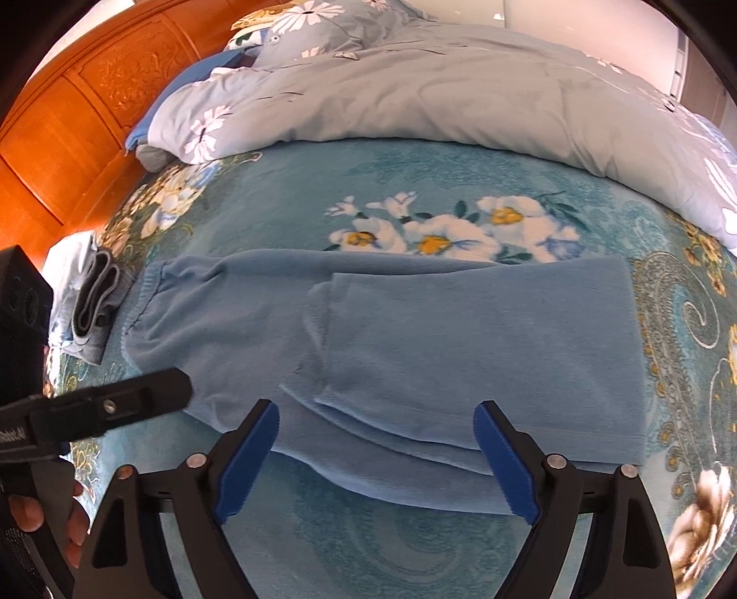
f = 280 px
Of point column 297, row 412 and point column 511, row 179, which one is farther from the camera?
point column 511, row 179
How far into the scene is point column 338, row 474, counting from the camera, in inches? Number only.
5.7
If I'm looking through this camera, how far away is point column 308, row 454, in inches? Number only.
6.0
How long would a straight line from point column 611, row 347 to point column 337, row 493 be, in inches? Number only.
7.7
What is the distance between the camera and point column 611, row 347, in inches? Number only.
5.0
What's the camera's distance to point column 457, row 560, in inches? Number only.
4.7
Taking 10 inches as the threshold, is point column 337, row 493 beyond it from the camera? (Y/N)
N
